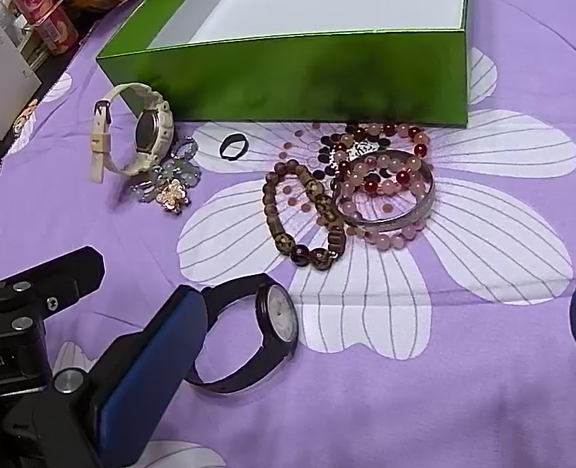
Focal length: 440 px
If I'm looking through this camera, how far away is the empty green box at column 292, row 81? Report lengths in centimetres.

26.2 cm.

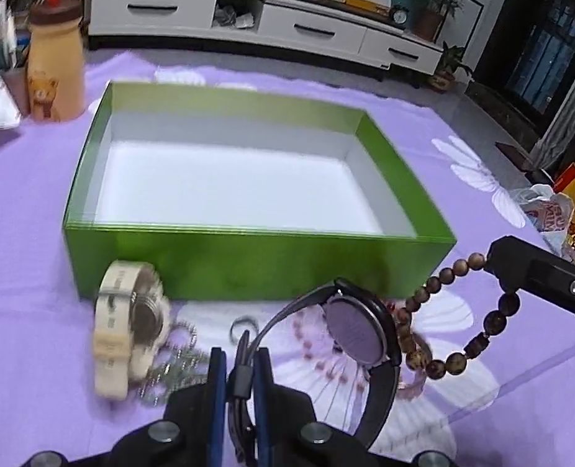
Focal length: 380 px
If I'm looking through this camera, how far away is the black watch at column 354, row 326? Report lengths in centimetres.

13.3 cm.

